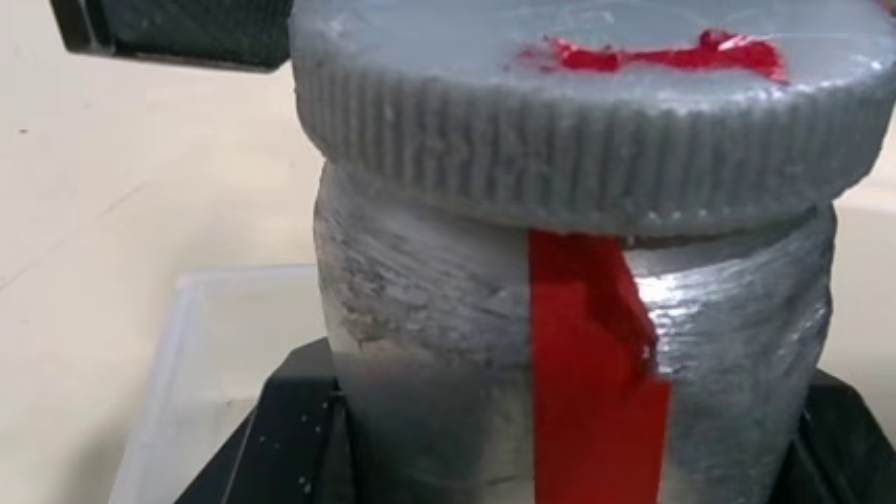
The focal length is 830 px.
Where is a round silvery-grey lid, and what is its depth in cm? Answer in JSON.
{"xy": [510, 76], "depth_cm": 5.3}
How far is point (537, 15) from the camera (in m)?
0.06
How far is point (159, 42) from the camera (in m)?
0.07
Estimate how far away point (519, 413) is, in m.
0.06
